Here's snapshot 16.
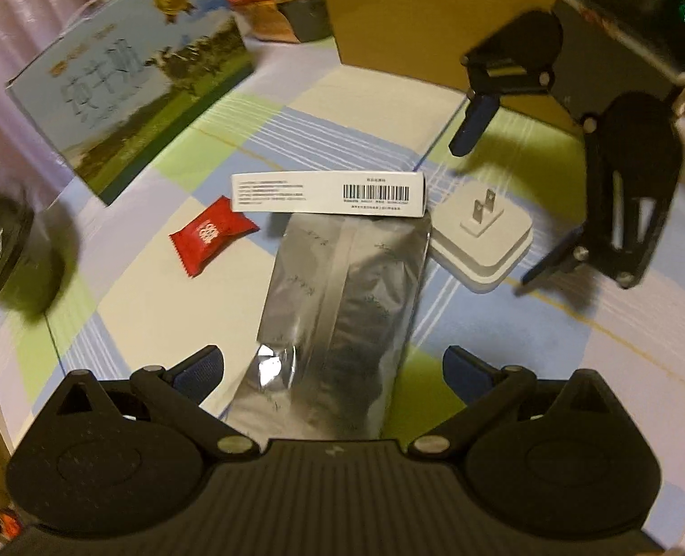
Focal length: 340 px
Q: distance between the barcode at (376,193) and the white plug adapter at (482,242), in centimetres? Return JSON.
{"value_cm": 7.2}

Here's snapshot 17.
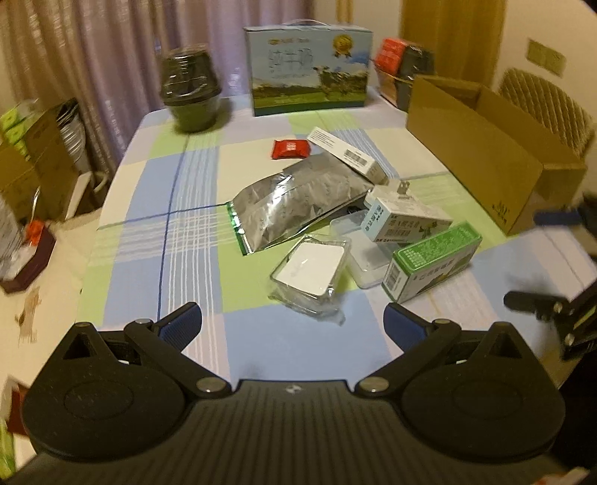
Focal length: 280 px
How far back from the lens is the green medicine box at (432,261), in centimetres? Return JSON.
{"value_cm": 23.9}

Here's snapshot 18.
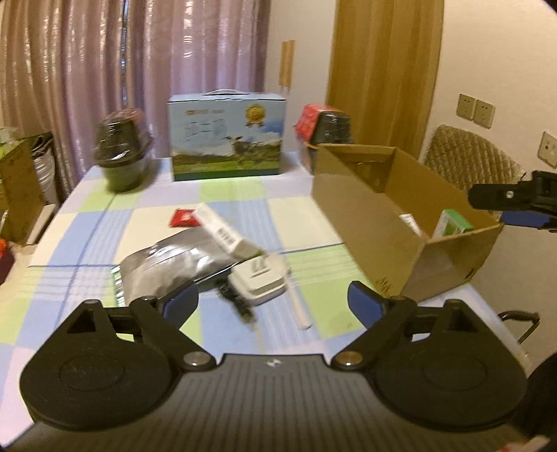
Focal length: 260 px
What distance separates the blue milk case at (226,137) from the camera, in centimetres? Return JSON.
{"value_cm": 57.7}

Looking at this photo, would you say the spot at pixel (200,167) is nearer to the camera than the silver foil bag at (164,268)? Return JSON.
{"value": false}

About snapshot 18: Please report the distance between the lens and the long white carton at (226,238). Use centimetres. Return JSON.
{"value_cm": 36.1}

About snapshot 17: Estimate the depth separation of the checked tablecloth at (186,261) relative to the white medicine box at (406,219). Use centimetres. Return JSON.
{"value_cm": 5.0}

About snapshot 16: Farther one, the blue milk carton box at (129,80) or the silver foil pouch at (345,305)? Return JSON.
{"value": "blue milk carton box"}

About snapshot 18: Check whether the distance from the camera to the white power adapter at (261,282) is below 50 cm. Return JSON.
{"value": true}

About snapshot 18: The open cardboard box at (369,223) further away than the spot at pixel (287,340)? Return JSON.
{"value": true}

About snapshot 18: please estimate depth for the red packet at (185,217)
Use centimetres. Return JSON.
{"value_cm": 46.1}

